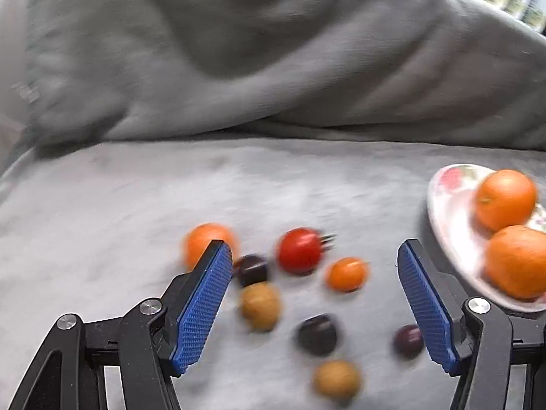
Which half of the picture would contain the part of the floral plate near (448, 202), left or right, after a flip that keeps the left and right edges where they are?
right
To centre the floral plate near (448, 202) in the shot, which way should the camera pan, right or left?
right
